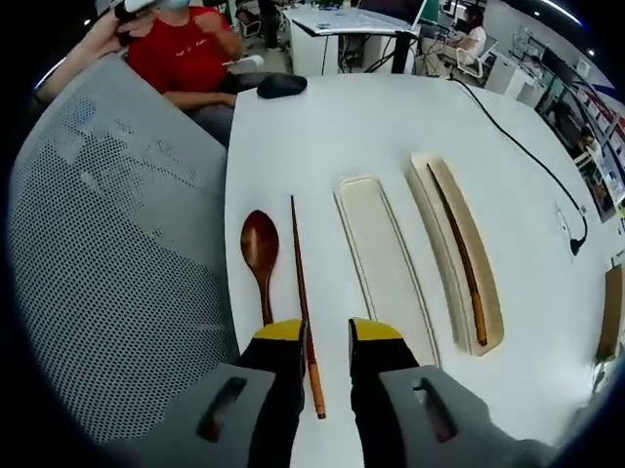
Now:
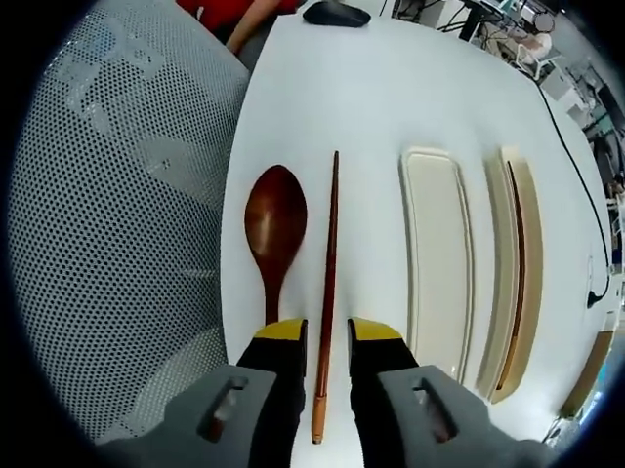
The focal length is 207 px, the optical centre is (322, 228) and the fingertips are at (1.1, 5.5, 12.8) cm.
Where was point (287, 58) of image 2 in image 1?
[250, 133]
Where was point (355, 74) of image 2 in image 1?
[299, 135]
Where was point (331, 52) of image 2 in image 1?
[280, 119]
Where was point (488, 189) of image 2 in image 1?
[411, 191]
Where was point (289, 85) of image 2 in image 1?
[255, 154]
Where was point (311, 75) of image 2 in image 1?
[268, 143]
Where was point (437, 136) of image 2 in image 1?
[363, 163]
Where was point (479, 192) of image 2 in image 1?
[401, 196]
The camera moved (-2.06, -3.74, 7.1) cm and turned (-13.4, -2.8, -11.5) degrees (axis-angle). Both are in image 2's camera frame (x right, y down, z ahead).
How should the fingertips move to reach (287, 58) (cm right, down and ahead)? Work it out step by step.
In image 1: (250, 133)
Lens distortion: too large to triangulate
Depth: about 17.2 cm
Right of the camera: about -4.0 cm
Down from the camera: about -19.2 cm
From the fingertips = (right, down, depth) - fingertips = (-4.0, -19.2, 17.2) - (1.1, 5.5, 12.8) = (-5.1, -24.7, 4.4) cm
Between the fingers? no
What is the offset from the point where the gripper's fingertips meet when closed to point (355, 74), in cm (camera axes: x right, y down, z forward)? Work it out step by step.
In image 1: (299, 135)
Lens distortion: too large to triangulate
Depth: about 16.5 cm
Right of the camera: about 3.4 cm
Down from the camera: about -15.6 cm
From the fingertips = (right, down, depth) - fingertips = (3.4, -15.6, 16.5) - (1.1, 5.5, 12.8) = (2.3, -21.1, 3.7) cm
Between the fingers? no
